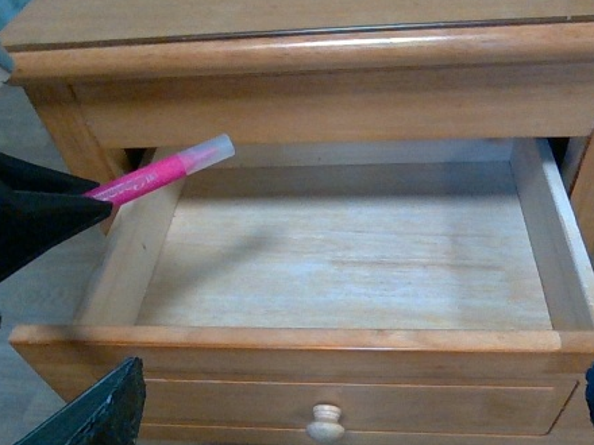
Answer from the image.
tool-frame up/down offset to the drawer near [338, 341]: Down 4.6 inches
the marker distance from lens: 12.7 inches
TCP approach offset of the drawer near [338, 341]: 5.9 inches
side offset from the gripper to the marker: Left 3.8 inches
